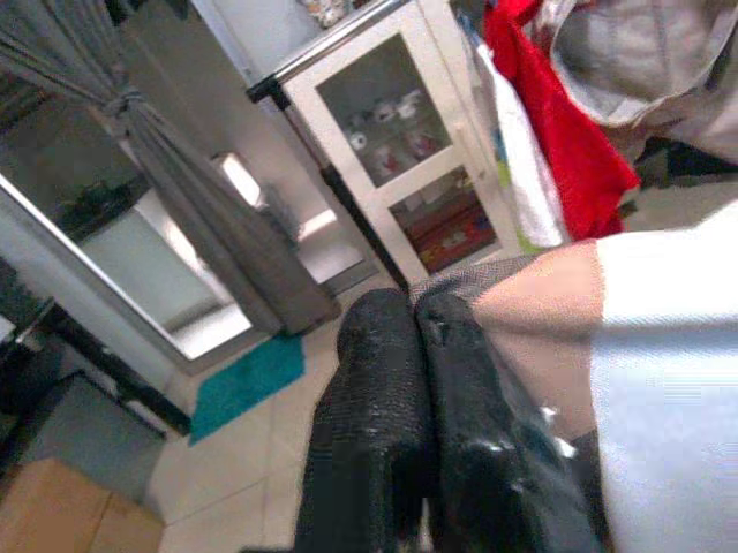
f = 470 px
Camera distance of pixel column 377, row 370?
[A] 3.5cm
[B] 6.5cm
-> B
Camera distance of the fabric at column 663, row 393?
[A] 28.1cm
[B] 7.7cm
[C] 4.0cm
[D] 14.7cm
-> B
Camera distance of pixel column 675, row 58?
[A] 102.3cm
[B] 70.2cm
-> B
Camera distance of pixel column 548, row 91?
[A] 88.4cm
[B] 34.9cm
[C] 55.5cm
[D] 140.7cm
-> C
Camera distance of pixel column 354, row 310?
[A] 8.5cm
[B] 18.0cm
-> A
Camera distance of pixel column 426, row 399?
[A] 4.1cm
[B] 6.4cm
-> B
